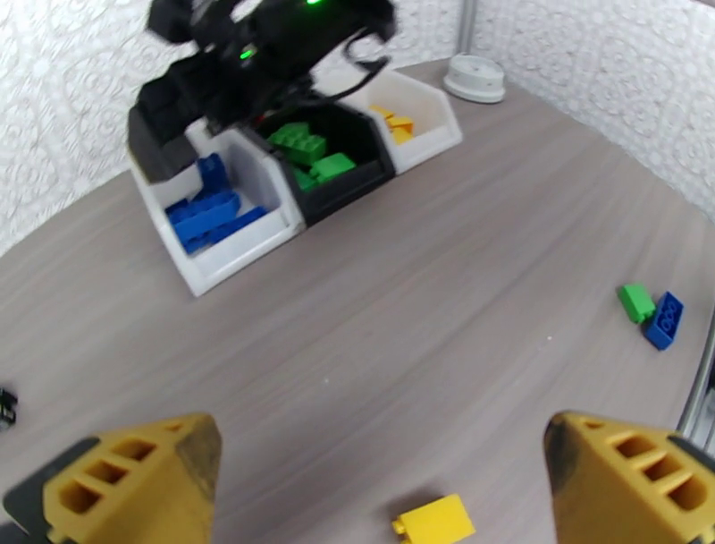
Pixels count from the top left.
The distance between the camera and the surface at (657, 261) comes out to 36.9 cm.
Relative to the surface at (160, 136), the surface at (444, 310) is further back by 12.4 cm.
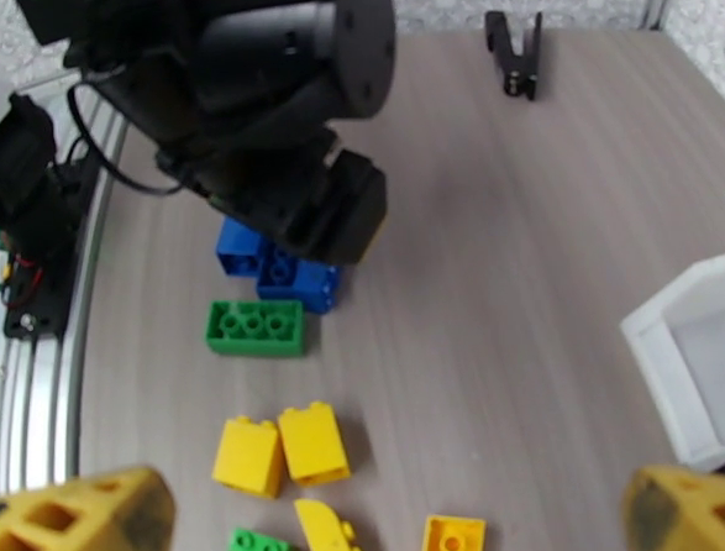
The distance between the camera and the surface at (215, 103) comes out to 16.8 cm.
Relative to the surface at (687, 533), the surface at (176, 316) is further back by 30.2 cm.
